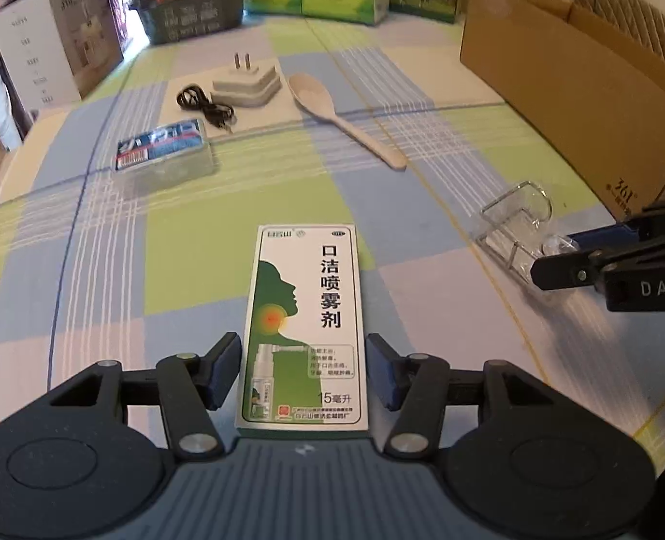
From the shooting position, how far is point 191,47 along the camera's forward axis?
1.481 ft

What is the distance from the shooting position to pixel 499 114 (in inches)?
13.78

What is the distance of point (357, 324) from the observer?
0.157 metres

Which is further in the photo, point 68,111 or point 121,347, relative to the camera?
point 68,111

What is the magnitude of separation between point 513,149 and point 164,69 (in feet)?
1.488

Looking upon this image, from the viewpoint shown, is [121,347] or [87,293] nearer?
[121,347]

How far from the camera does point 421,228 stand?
0.246m

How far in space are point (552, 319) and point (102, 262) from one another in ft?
1.024

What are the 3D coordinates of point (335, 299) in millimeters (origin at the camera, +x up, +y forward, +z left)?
(-13, 165, -1)

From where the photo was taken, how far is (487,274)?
8.81 inches

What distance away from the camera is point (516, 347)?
0.193m

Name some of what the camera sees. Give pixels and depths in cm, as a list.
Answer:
- green-and-white spray box (304, 326): 15.7 cm
- checked tablecloth (195, 216): 25.0 cm

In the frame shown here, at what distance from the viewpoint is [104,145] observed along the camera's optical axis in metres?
0.306

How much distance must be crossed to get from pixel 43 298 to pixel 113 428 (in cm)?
22.0

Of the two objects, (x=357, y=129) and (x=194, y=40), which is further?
(x=194, y=40)

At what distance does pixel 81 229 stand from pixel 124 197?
4.6 cm

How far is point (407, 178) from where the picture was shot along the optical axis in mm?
278

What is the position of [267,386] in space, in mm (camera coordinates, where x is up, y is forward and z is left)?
(-48, 141, 26)
